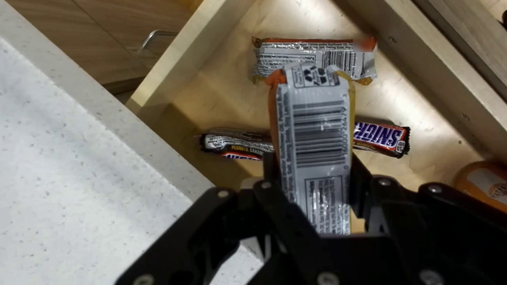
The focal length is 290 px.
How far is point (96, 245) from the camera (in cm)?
21.6
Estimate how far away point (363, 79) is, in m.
0.288
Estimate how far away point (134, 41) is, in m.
0.409
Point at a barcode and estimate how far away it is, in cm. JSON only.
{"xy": [321, 135], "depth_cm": 13.9}
